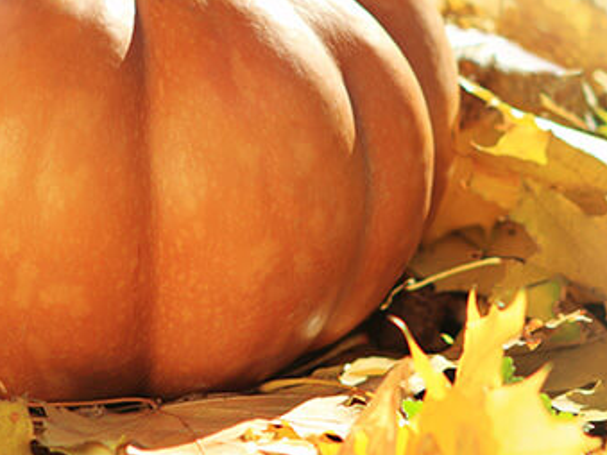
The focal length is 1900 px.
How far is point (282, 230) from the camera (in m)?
0.62
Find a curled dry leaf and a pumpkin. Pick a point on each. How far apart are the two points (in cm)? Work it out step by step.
Curled dry leaf: at (208, 430), depth ≈ 60.1 cm
Pumpkin: at (97, 137), depth ≈ 60.3 cm
Difference in the image plane ≈ 9.9 cm
Depth difference = 60.3 − 60.1 = 0.2 cm
Straight-line distance = √(difference in the image plane² + depth difference²) = √(9.9² + 0.2²) = 9.9 cm
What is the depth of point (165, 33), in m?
0.62
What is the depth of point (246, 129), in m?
0.62
